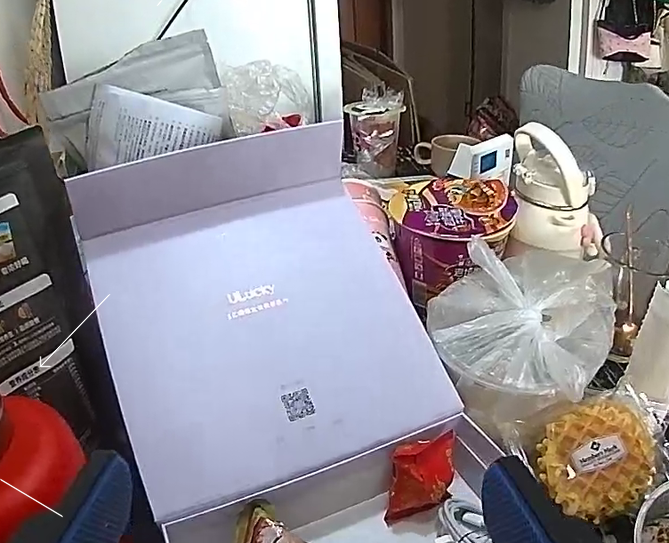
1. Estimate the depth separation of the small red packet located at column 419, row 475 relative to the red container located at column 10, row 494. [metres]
0.132m
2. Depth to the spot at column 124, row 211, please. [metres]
0.394m
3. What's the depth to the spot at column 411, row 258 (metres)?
0.543m
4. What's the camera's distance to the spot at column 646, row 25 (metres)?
1.589m
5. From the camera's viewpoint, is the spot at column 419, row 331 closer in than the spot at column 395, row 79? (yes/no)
yes
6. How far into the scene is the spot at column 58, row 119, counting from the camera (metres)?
0.517m
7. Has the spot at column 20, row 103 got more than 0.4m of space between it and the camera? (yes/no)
yes
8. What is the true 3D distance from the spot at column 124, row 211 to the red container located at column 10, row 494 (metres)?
0.242m
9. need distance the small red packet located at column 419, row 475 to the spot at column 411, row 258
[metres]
0.254m
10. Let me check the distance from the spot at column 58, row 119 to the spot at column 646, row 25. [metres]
1.923m
